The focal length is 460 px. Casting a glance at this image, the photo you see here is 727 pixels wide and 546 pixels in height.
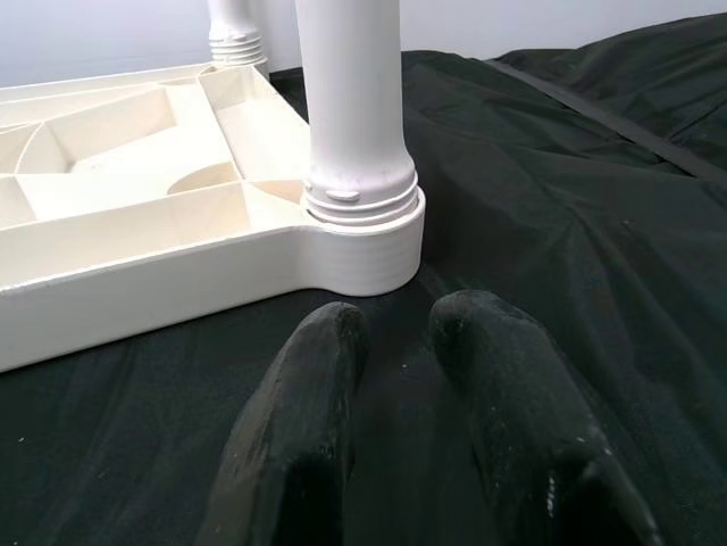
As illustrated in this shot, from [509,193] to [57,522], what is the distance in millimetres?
234

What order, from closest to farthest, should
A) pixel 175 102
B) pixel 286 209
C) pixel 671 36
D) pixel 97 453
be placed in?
pixel 97 453 → pixel 286 209 → pixel 175 102 → pixel 671 36

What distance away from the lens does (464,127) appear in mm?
354

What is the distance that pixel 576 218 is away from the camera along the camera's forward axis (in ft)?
0.743

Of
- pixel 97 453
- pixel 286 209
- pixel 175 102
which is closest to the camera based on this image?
pixel 97 453

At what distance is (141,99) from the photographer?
32.9 cm

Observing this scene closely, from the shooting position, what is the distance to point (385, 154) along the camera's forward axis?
0.554 ft

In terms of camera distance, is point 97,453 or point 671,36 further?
point 671,36

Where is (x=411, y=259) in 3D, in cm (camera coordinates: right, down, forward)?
(2.0, -0.3, 19.2)

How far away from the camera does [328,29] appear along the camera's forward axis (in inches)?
5.67

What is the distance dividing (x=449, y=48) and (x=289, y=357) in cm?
53.0

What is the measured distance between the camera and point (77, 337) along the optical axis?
16.7 cm

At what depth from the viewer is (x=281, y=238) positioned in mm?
173

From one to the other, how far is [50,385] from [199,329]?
54 millimetres

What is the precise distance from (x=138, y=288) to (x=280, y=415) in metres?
0.123

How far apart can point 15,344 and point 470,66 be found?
0.465 m

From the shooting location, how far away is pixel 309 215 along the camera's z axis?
180 mm

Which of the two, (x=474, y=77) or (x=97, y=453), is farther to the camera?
(x=474, y=77)

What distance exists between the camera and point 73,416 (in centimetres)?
15.3

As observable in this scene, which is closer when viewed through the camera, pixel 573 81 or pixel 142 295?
pixel 142 295

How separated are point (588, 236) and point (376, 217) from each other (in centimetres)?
10.7

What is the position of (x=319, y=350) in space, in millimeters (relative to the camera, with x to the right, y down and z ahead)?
(-7, 13, 73)

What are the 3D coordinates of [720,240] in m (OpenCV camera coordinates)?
(0.161, -0.012, 0.206)
